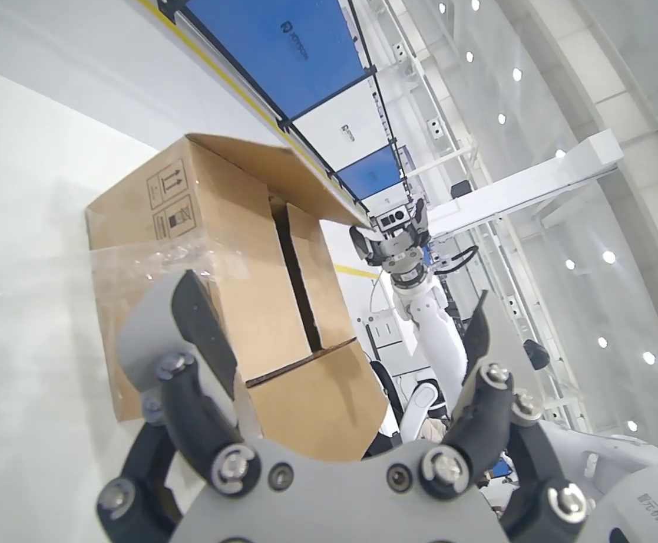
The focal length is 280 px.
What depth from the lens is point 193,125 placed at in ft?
5.535

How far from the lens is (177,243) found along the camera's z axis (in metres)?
0.246

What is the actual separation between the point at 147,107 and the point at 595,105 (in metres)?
6.257

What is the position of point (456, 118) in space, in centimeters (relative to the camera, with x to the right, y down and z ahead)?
(286.4, -345.4, 622.9)

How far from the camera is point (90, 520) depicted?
21.6 centimetres

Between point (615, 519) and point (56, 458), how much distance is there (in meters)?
0.599

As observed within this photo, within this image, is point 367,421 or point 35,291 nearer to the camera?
point 35,291

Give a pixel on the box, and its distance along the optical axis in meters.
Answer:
(221, 275), 0.240 meters

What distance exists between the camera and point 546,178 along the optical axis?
511.2cm

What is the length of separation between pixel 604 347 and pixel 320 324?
8368mm

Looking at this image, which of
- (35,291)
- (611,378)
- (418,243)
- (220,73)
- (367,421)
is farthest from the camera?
(611,378)

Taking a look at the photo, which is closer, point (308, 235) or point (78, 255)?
point (78, 255)

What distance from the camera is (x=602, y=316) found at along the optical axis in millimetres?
5779

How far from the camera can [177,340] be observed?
0.258 ft

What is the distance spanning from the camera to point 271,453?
0.201 ft

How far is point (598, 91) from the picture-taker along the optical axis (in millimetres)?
4124

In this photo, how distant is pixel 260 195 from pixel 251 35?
2.608 metres

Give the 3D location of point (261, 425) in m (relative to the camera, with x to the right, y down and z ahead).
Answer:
(-0.050, 0.115, 0.205)
